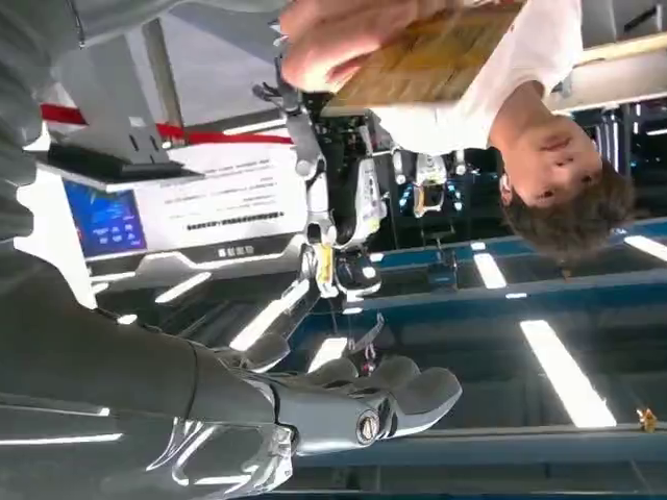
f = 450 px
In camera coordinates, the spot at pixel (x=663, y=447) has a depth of 6.6 feet.
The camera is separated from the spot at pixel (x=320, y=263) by 6.4 feet.
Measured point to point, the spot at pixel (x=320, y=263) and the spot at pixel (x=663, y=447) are 5.8 feet apart.
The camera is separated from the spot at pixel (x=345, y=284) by 6.6 feet.
